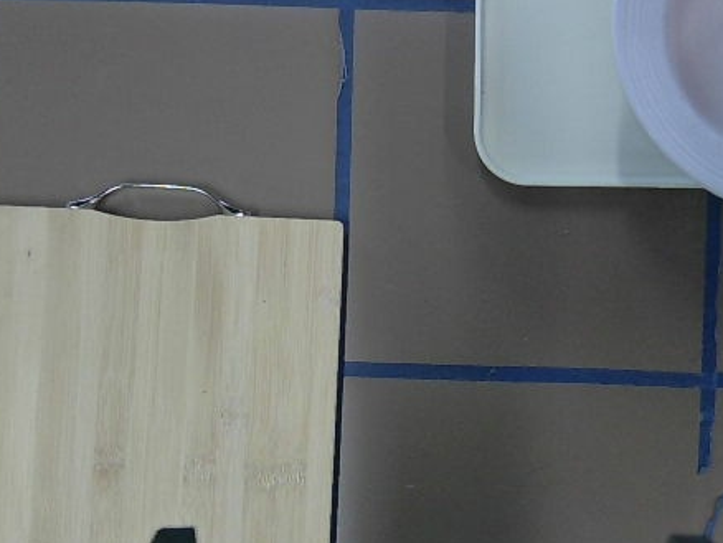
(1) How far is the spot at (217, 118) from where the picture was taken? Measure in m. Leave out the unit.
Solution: 0.501
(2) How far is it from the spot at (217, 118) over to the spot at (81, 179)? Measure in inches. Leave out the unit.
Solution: 3.8
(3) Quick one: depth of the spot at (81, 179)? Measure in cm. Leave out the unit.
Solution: 49.8
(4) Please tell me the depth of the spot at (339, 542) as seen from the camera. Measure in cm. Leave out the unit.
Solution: 48.3
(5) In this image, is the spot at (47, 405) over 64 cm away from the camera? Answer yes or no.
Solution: No.
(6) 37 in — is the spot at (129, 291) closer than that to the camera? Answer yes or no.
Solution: Yes.
